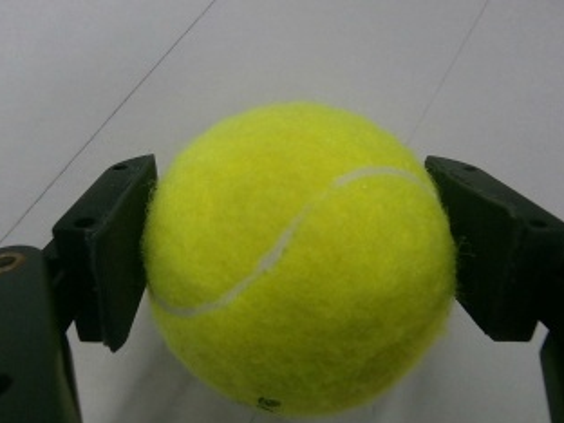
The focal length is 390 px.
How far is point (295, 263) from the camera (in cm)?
6.7
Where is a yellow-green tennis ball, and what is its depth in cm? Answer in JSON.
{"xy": [299, 255], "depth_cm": 6.7}
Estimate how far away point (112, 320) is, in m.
0.079
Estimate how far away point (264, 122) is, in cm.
8.1
